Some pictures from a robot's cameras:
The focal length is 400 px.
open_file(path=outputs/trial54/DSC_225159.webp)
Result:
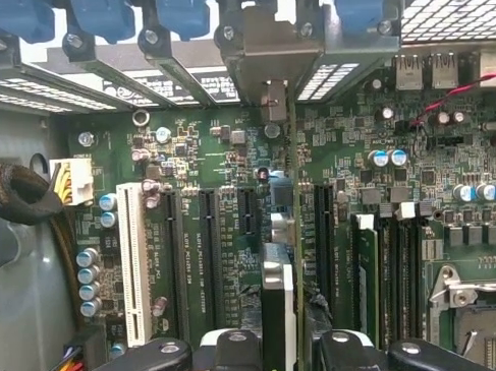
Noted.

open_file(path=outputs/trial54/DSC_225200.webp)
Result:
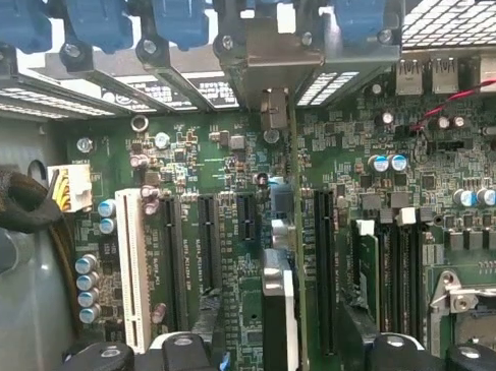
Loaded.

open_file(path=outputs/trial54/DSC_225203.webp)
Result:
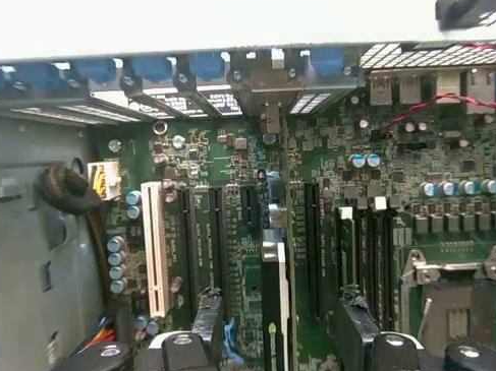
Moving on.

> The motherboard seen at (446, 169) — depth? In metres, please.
The depth is 0.257 meters.
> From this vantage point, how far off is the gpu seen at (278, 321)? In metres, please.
Somewhere near 0.194 meters.
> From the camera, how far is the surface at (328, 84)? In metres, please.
The camera is 0.150 meters from the surface at (328, 84).
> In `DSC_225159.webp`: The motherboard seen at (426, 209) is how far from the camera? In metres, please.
Depth: 0.196 meters.
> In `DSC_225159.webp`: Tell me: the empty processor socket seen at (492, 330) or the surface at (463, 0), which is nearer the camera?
The surface at (463, 0) is closer to the camera.
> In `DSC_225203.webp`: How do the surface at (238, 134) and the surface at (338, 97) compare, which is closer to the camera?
I'd say the surface at (338, 97).
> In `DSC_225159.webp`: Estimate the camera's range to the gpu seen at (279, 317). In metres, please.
Its depth is about 0.140 meters.
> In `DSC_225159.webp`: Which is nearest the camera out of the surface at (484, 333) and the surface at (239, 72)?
The surface at (239, 72) is nearer.
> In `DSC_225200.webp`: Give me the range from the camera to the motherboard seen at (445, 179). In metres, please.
Somewhere near 0.212 meters.
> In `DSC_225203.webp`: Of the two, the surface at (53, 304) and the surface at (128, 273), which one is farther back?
The surface at (128, 273), it's more distant.
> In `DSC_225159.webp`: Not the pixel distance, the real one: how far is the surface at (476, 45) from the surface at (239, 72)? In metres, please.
About 0.120 meters, straight-line.
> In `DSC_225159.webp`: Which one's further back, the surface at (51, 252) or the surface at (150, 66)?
That would be the surface at (51, 252).
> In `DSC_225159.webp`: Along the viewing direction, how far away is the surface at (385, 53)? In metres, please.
Approximately 0.107 meters.
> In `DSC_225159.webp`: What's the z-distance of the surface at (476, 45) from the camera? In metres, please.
I'd say 0.176 meters.
